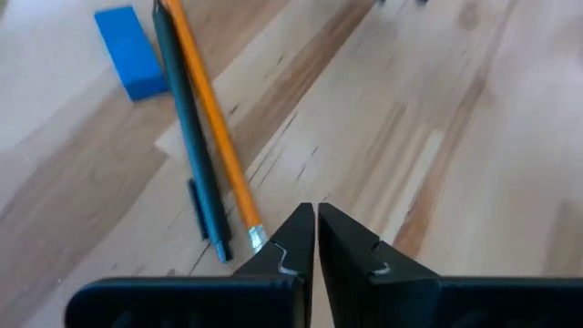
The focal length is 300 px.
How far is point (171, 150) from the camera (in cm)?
14.8
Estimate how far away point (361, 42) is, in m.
0.197
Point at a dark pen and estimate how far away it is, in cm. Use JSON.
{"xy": [203, 188], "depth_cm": 14.2}
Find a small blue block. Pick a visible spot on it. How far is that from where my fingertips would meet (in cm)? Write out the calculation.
Where the fingertips would meet: pixel (320, 218), depth ~ 11.0 cm
Small blue block: pixel (128, 45), depth ~ 14.8 cm
Ahead = object depth - fingertip depth = 14.8 - 11.0 = 3.8 cm
Right of the fingertips ~ -9.3 cm
Down from the fingertips ~ -8.1 cm
Total distance = sqrt(ahead**2 + right**2 + down**2) = sqrt(3.8**2 + (-9.3)**2 + (-8.1)**2) = 12.9 cm
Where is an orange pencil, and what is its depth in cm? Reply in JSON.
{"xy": [248, 209], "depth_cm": 14.7}
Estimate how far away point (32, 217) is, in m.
0.126
